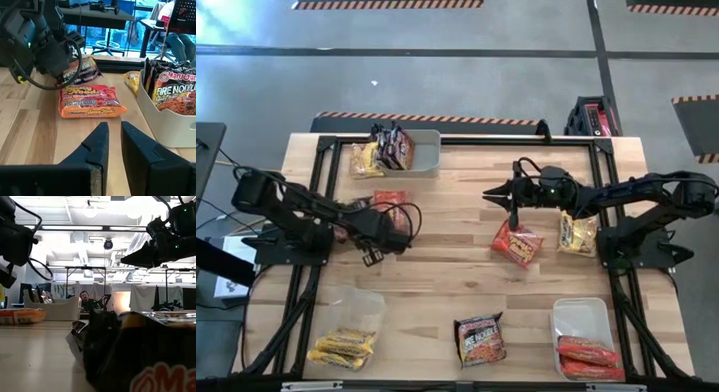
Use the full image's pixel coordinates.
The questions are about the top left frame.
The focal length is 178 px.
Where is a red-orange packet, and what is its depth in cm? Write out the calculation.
Pixel: (88, 101)
Opposite edges: (59, 101), (118, 100)
Apparent size = sqrt((118 - 59)^2 + (101 - 100)^2) = 59 px
Real size: about 12.7 cm
Depth = focal length * real size / apparent size = 178 * 12.7 / 59 = 38.3 cm
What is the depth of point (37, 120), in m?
0.360
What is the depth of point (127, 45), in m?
3.561
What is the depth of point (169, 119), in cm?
30.6
